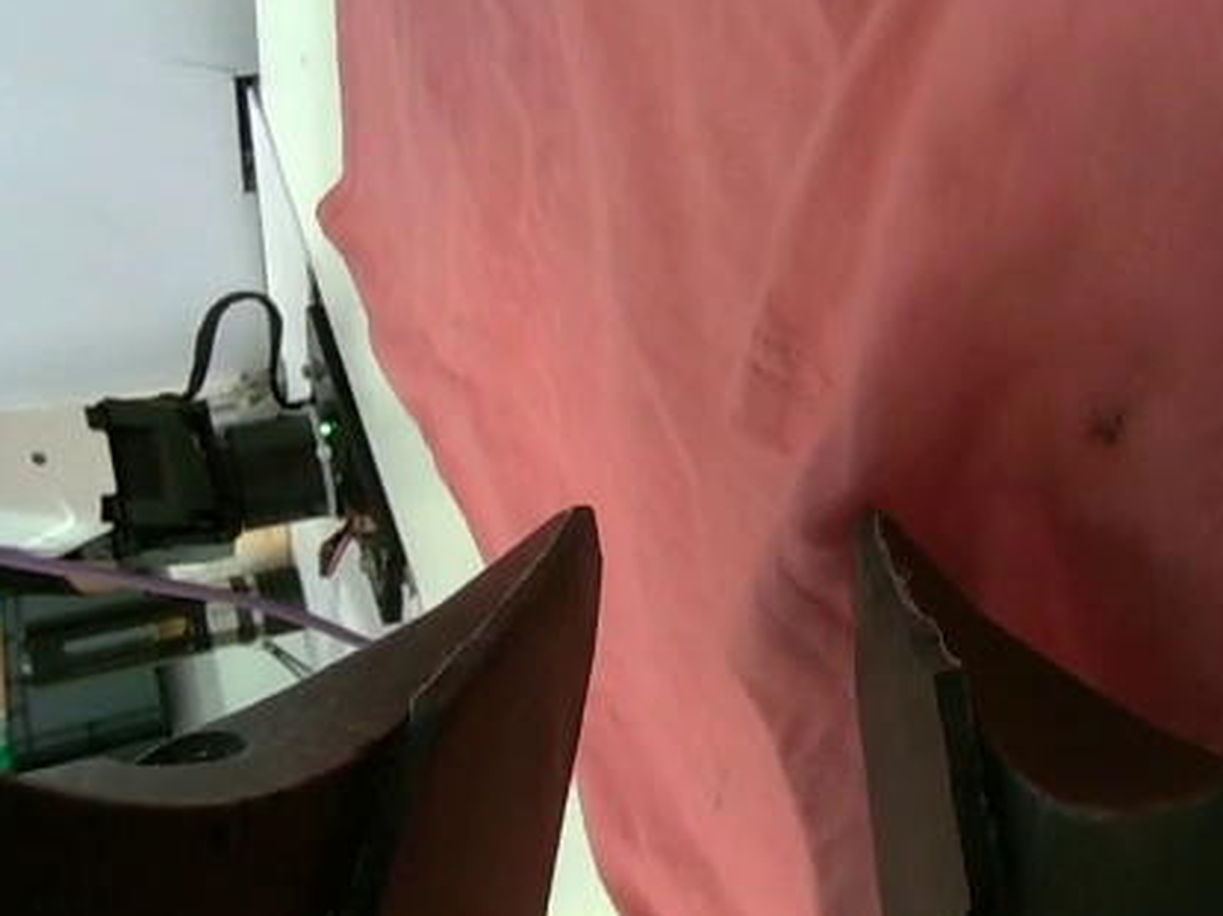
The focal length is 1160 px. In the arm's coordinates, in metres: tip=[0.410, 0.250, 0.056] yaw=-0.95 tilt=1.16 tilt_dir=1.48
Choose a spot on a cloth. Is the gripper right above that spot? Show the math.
Cloth: at (1115, 134)
Spot straight below the gripper: (847, 514)
Gap right in the image ≈ 0.036 m
Gap up in the image ≈ 0.052 m
Image right, in the arm's axes = (cos(yaw), sin(yaw)) = (cos(-0.95), sin(-0.95)) = (0.582, -0.813)
Image up, in the arm's axes = (-sin(yaw), cos(yaw)) = (0.813, 0.582)
Move = gap right × image right + gap up × image up = 0.036 × (0.582, -0.813) + 0.052 × (0.813, 0.582) = (0.063, 0.001) m
Goal = tip + move = (0.410, 0.250) + (0.063, 0.001) = (0.473, 0.251) m
Distance to move = √(0.063² + 0.001²) = 0.063 m
Lined up (within 0.02 m)? 0.063 ≥ 0.02, so no
